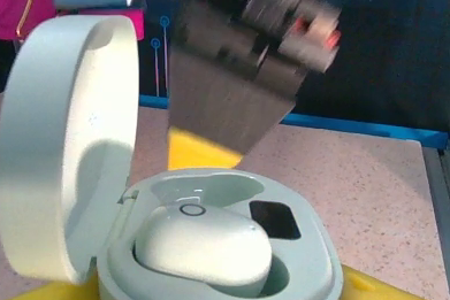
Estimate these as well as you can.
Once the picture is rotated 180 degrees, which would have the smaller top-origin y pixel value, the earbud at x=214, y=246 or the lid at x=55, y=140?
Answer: The earbud
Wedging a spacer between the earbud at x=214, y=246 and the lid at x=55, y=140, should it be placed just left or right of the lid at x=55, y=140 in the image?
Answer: Right
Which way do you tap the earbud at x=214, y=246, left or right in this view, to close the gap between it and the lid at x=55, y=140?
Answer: Left
